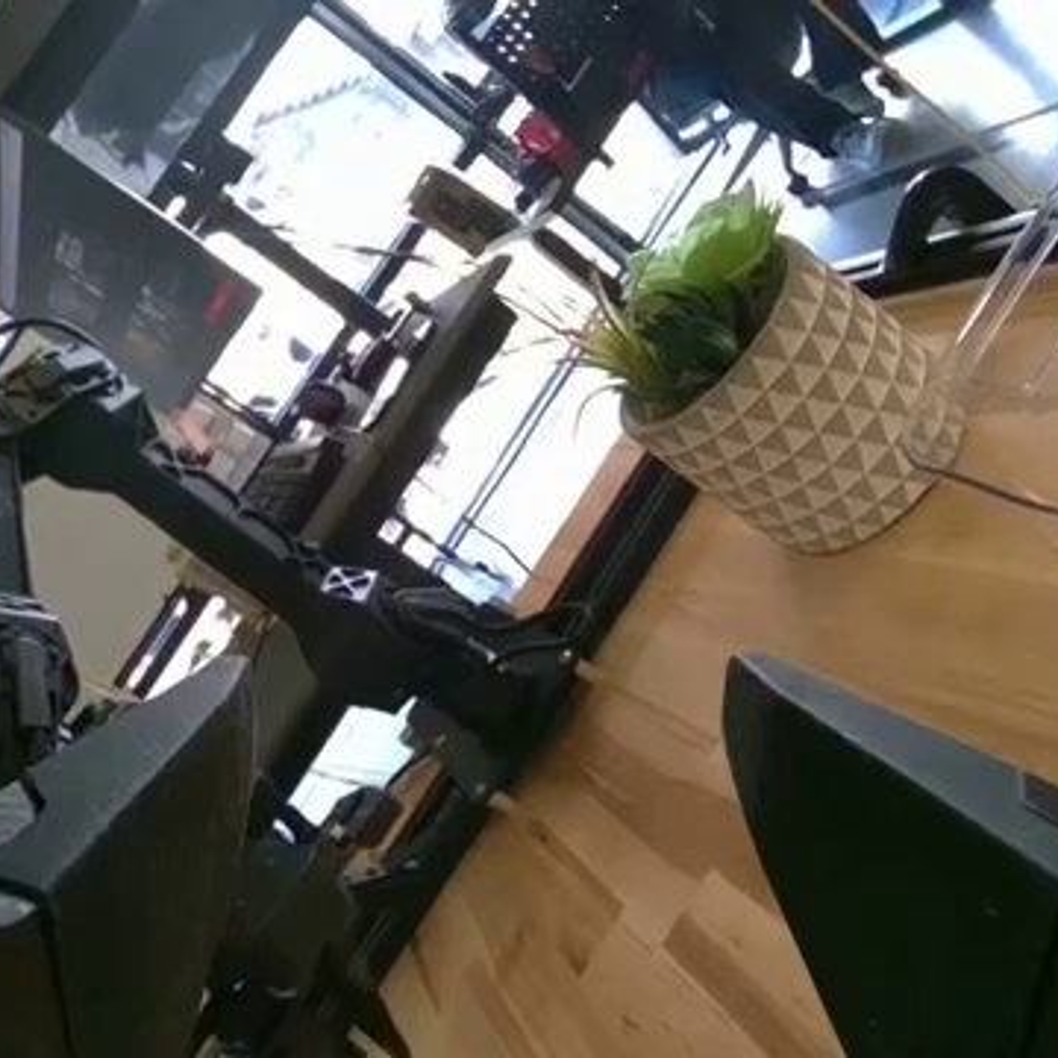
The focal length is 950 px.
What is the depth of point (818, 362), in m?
0.455
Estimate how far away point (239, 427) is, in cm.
321.0
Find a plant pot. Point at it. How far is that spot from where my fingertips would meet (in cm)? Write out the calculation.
Where the fingertips would meet: at (500, 691), depth ≈ 10.9 cm
Plant pot: at (780, 442), depth ≈ 46.7 cm
Forward = object depth - fingertip depth = 46.7 - 10.9 = 35.8 cm
Right of the fingertips ≈ 17.2 cm
Down from the fingertips ≈ -6.1 cm
Distance = sqrt(forward^2 + right^2 + down^2) = sqrt(35.8^2 + 17.2^2 + (-6.1)^2) = 40.2 cm
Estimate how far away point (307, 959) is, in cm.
39.7
